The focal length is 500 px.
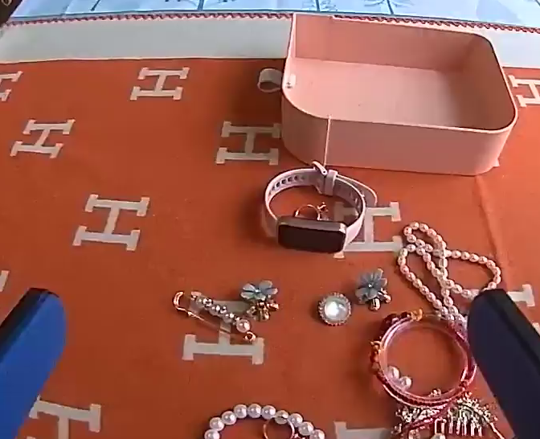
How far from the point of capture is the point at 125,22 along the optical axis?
470 millimetres

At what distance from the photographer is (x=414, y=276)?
0.294 metres

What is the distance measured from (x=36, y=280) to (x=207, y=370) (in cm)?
12.6

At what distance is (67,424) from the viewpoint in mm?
239

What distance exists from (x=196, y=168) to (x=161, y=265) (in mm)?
83

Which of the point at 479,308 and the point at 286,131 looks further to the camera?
the point at 286,131

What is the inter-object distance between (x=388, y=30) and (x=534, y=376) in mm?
371

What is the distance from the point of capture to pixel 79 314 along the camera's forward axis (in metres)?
0.280

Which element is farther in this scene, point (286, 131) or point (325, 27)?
point (325, 27)

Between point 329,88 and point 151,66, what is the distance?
0.162m

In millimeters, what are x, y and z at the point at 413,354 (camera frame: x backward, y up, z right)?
(-266, -78, 81)

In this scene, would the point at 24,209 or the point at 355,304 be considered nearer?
the point at 355,304

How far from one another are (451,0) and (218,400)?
490 mm

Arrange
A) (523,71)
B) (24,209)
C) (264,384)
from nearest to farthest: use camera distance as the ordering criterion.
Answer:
(264,384), (24,209), (523,71)

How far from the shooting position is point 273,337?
0.275 meters

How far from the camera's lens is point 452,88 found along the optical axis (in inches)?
15.76

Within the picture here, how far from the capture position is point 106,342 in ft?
0.887

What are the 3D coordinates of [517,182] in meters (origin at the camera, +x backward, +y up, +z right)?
(-0.339, 0.023, 0.187)

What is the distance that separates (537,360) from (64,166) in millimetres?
346

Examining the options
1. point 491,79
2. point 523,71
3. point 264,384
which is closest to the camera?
point 264,384

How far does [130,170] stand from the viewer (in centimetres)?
34.8

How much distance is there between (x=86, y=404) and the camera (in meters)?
0.248

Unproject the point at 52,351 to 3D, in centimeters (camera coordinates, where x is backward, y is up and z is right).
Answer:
(-10.0, -3.1, -4.8)
